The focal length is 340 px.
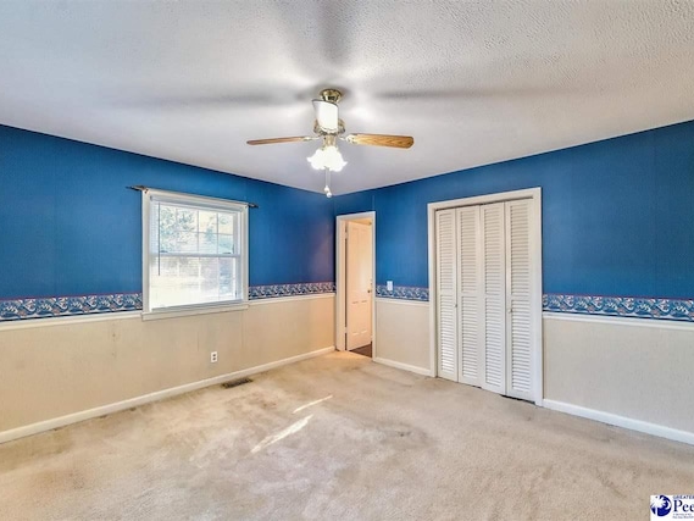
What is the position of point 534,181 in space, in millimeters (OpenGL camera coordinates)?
(1826, 773, -3396)

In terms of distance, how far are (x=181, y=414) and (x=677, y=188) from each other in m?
4.49

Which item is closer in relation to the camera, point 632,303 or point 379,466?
point 379,466

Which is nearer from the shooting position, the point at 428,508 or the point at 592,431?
the point at 428,508

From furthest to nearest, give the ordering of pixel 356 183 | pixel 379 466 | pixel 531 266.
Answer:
pixel 356 183 → pixel 531 266 → pixel 379 466

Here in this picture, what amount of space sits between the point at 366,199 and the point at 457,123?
2.28 m

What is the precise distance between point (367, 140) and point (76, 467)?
9.46ft

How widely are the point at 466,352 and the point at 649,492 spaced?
192cm

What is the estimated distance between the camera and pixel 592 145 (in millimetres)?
3076

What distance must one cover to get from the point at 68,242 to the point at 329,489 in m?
2.85

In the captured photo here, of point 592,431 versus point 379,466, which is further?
point 592,431

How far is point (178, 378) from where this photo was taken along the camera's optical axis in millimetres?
3512

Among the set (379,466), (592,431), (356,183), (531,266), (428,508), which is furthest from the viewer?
(356,183)

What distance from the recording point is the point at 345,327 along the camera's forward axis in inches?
208

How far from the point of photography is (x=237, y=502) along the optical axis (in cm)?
193

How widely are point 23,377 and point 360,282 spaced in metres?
4.06

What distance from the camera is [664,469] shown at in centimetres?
229

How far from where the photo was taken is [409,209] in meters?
4.38

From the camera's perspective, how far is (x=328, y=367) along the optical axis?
441cm

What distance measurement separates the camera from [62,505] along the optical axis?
1874 mm

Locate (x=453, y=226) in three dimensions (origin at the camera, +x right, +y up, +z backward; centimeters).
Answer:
(122, 40, -400)

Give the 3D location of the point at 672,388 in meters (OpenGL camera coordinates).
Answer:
(2.51, -0.99, -2.72)

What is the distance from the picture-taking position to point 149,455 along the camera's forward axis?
7.78ft
